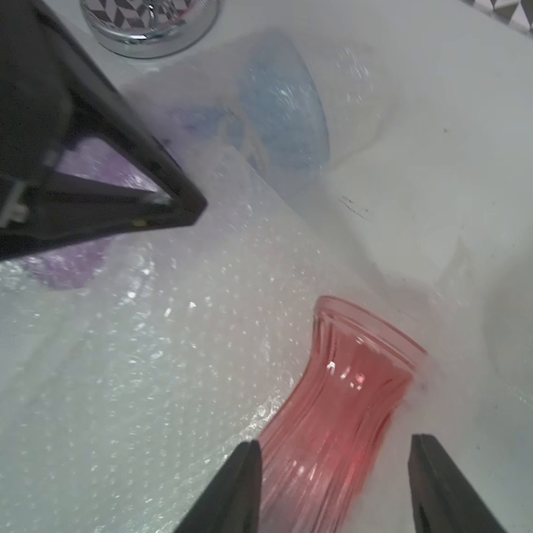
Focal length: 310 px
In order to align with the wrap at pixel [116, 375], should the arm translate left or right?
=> Pretty sure it's left.
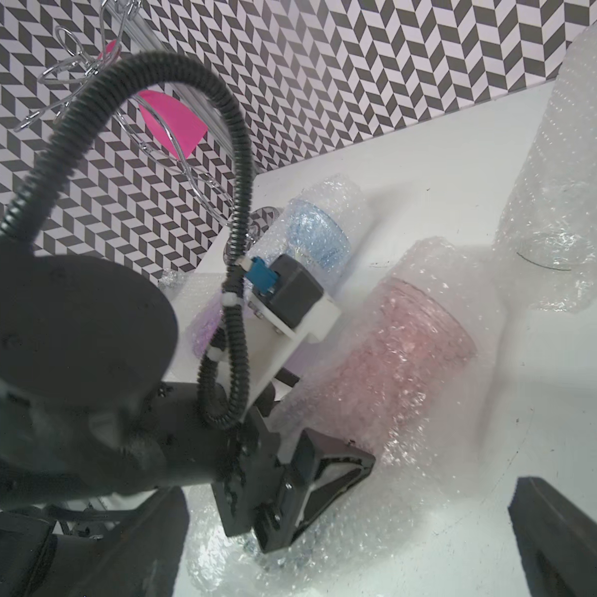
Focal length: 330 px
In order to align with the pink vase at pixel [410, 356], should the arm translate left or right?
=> Pretty sure it's right.
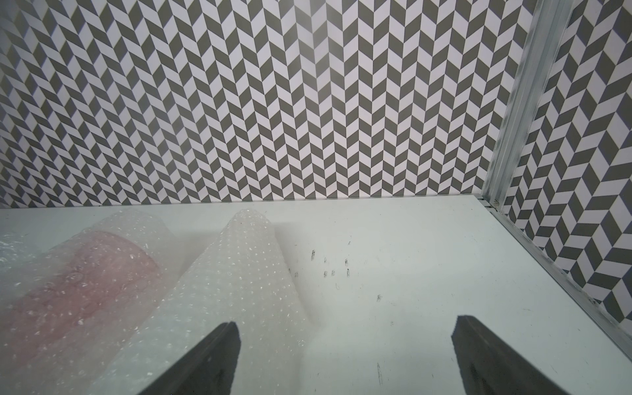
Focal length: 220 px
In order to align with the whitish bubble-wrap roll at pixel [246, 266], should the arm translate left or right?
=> Pretty sure it's left.
